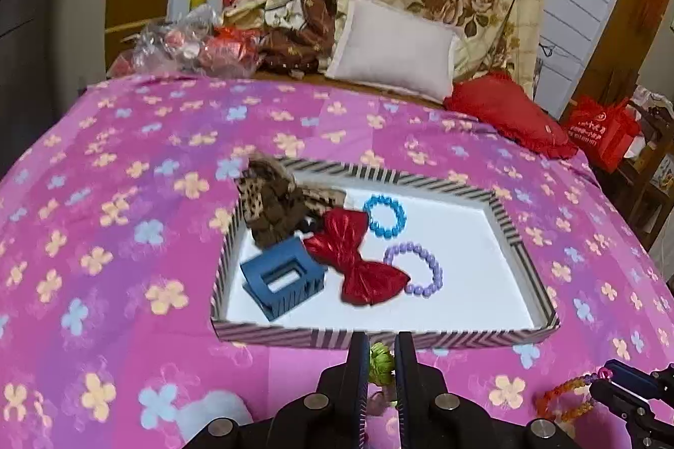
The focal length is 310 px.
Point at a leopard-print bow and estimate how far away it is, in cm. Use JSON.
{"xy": [277, 208], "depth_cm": 29.6}
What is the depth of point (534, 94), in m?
1.133
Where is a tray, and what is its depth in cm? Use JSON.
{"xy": [490, 299], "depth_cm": 33.7}
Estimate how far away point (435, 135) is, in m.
0.588
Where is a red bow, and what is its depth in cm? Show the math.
Location: (370, 283)
Endpoints: (324, 214), (383, 301)
Size in the image = √((383 - 324)² + (301 - 214)²) = 105 px
Physical size ≈ 10.7 cm
Depth = focal length · physical size / size in the image = 310 · 10.7 / 105 = 31.6 cm
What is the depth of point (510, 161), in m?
0.638
